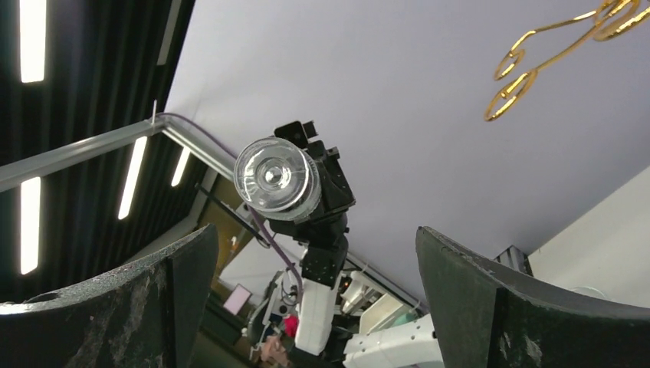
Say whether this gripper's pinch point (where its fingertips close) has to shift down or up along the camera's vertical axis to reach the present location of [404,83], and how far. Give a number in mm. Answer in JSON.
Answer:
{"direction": "up", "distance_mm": 232}

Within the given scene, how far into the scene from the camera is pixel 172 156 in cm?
347.4

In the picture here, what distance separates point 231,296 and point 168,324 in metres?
3.732

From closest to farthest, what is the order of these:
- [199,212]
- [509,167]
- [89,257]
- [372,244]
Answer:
[509,167], [372,244], [89,257], [199,212]

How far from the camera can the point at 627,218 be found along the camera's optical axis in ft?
1.700

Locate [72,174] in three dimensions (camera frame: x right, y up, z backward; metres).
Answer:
(-1.914, 0.090, -2.480)

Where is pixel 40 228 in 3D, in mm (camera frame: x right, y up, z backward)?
(-2171, -318, -2492)

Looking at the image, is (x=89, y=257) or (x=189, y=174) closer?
(x=89, y=257)

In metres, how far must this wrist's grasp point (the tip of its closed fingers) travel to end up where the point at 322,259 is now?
0.361

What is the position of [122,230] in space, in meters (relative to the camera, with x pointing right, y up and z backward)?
(-2.118, -0.460, -3.428)

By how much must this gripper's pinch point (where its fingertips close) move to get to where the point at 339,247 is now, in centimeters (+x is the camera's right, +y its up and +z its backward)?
(2.5, -7.3, -36.2)

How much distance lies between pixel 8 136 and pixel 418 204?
2186 mm

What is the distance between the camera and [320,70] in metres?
0.731

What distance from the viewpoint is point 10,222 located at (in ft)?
7.163

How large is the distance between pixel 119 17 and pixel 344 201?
2210 mm

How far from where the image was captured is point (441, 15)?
609 mm

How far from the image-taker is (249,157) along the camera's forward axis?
247 mm

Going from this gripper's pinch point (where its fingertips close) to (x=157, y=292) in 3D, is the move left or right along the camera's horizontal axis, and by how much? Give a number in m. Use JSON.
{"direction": "left", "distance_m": 0.043}

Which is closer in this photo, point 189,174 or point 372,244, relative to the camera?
point 372,244

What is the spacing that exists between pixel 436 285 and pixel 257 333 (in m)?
0.653

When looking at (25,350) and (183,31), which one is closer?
(25,350)

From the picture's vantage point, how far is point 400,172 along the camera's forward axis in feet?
2.519

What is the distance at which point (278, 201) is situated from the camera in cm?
27.8

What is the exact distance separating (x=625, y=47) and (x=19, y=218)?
3.016 metres

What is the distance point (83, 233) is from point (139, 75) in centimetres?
160.0

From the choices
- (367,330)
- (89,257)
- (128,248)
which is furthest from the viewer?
(128,248)

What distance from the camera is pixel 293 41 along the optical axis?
0.726 meters
